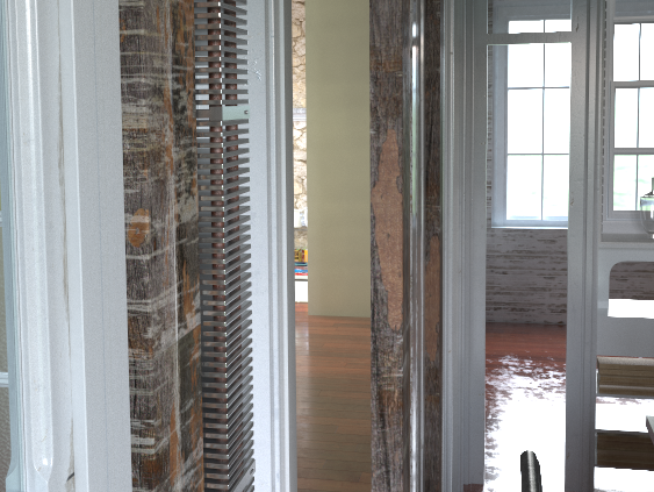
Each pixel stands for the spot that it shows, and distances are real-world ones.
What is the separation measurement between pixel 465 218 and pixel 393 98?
2930mm

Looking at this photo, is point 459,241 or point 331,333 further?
point 331,333

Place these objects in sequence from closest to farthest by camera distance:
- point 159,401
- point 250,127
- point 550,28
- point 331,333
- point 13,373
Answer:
1. point 13,373
2. point 159,401
3. point 250,127
4. point 550,28
5. point 331,333

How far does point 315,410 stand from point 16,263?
575 centimetres

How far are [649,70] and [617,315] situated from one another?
1207 millimetres

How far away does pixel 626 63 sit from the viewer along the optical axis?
16.9 ft

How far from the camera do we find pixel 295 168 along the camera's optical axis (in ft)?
36.2

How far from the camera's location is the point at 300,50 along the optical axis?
1085 cm

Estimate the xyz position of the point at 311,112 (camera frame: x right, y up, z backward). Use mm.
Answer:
(-132, 1156, -8877)

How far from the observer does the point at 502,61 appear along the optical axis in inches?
342

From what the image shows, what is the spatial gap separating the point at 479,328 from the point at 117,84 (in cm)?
439

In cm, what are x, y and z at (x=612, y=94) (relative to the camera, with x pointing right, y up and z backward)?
(139, 74, -516)

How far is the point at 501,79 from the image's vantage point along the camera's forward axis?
28.5ft

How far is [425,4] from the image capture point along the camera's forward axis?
334 cm

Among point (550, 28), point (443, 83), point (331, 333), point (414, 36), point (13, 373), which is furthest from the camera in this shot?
point (331, 333)

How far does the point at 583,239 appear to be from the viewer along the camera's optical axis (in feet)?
16.2

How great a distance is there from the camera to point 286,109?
249 cm

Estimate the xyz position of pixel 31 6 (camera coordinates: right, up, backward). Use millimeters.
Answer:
(-205, 167, -696)

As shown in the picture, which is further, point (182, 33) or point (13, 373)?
point (182, 33)

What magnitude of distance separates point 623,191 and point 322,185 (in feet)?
13.2

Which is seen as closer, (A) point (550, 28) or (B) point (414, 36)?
(B) point (414, 36)

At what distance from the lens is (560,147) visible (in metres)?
8.72

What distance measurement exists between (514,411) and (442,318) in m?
2.95
